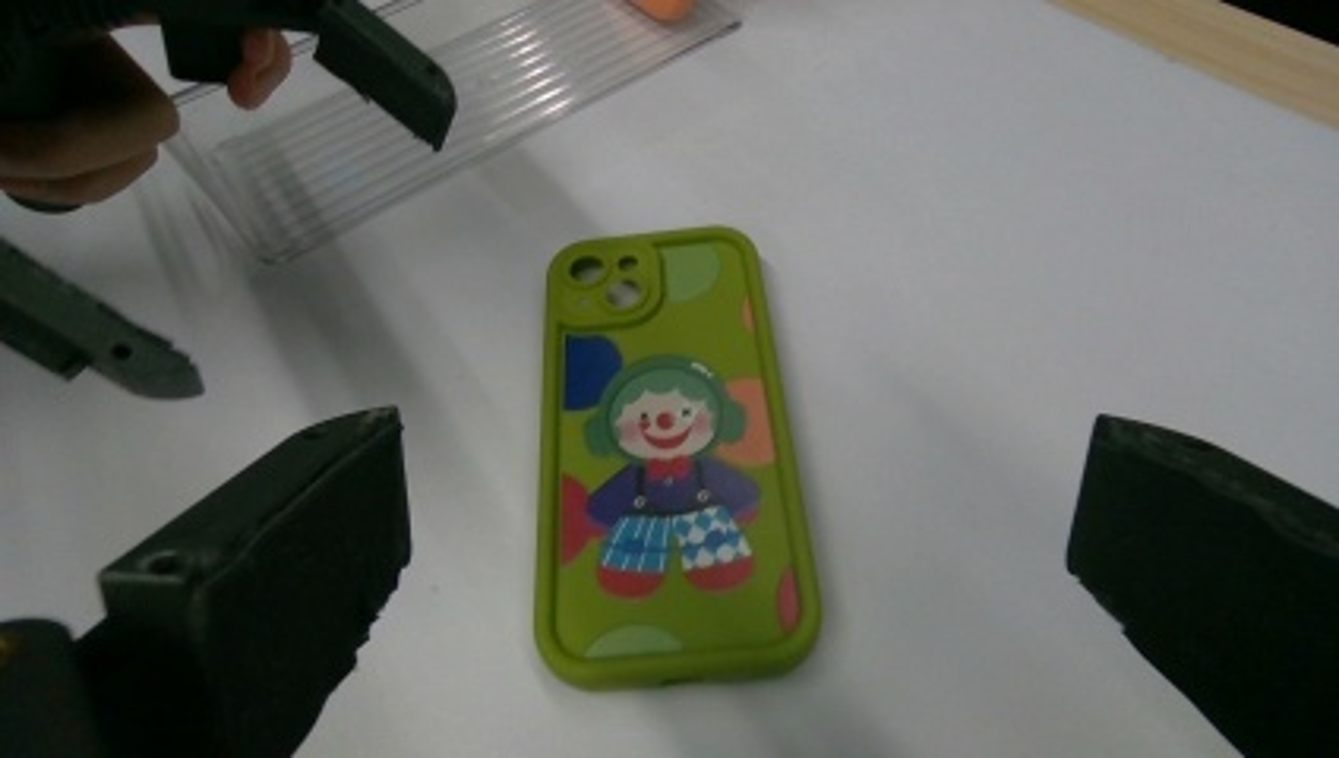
<question>Give me the depth of the green clown phone case near (x=677, y=585). Tell me briefly.</question>
<answer>I'd say 182mm.</answer>
<question>Would the green clown phone case near (x=677, y=585) go between two walls 58mm apart? True or false?</question>
<answer>False.</answer>
